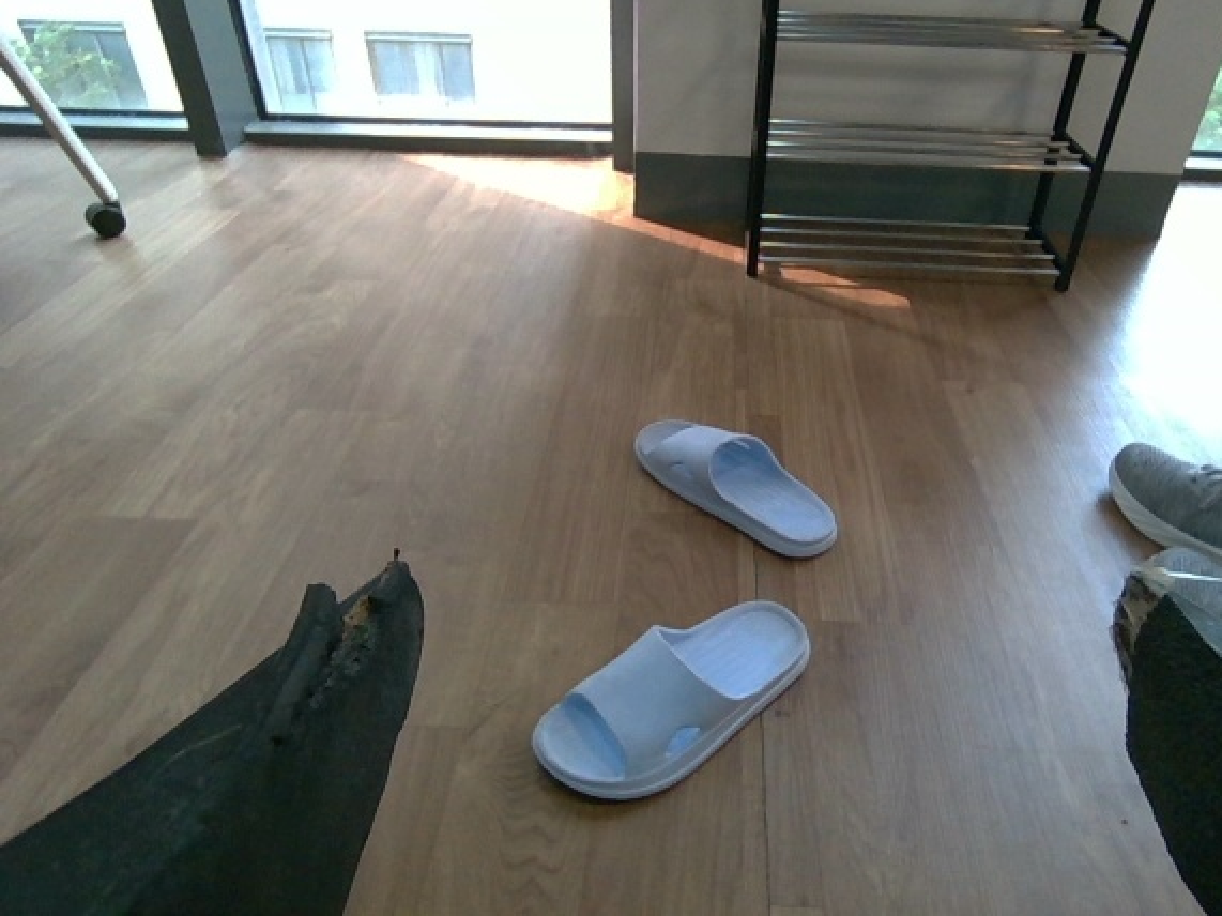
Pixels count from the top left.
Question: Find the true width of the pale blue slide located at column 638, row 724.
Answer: Roughly 10 cm

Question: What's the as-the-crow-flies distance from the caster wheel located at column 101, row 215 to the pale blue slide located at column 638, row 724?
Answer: Roughly 138 cm

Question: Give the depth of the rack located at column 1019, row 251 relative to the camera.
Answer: Roughly 145 cm

